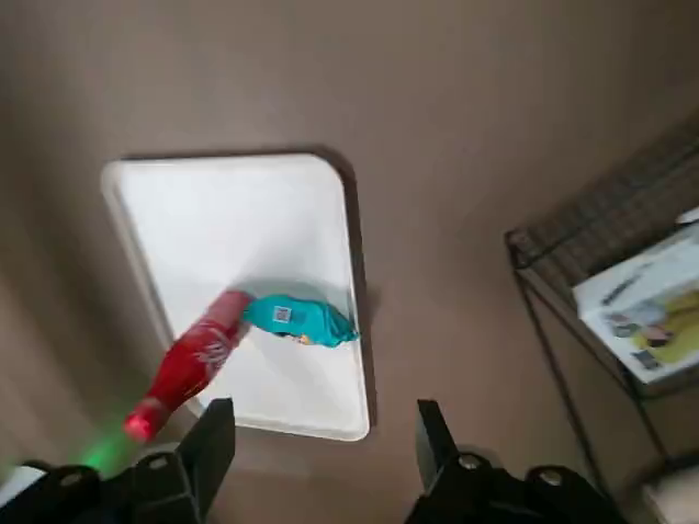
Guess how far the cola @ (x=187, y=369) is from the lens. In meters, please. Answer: 0.387 m
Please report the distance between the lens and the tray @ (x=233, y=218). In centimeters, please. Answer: 44.7 cm
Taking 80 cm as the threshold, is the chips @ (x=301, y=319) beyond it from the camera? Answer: No
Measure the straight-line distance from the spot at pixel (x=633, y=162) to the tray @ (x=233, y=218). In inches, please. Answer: 14.4 in
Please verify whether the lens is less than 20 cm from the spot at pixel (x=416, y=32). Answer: No
